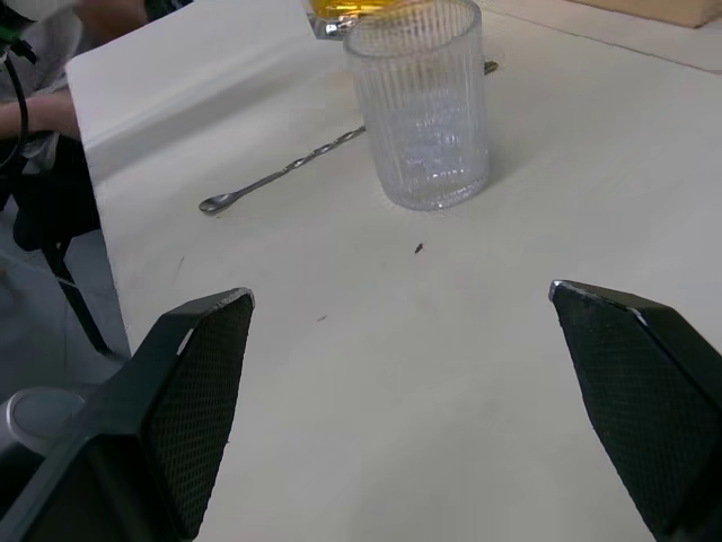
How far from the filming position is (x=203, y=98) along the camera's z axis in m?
0.433

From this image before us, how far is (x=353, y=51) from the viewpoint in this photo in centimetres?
21.3

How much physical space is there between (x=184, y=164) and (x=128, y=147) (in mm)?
86

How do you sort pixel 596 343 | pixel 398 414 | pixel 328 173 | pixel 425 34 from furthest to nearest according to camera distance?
pixel 328 173 > pixel 425 34 > pixel 398 414 > pixel 596 343

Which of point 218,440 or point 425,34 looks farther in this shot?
point 425,34

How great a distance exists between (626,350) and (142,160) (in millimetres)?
399

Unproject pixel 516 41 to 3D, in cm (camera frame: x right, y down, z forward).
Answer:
(12.8, -18.6, 36.3)

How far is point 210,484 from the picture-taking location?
7.5 cm

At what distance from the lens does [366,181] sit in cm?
29.0

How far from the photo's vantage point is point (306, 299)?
0.235 meters

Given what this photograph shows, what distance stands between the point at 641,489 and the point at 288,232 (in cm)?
23.0

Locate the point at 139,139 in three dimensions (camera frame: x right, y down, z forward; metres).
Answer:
(-0.206, -0.118, 0.408)

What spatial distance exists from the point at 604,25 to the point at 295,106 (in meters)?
0.255

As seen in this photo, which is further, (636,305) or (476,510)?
(476,510)

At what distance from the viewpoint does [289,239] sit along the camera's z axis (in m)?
0.270

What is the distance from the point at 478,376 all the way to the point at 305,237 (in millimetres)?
134

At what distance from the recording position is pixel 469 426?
171 millimetres

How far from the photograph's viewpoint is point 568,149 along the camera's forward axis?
26.2 cm

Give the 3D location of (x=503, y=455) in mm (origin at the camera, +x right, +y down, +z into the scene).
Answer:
(52, 69, 160)

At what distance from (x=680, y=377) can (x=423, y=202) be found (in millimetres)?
205

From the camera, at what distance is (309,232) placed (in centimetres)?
27.1

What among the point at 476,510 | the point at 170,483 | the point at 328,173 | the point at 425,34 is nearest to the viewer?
the point at 170,483
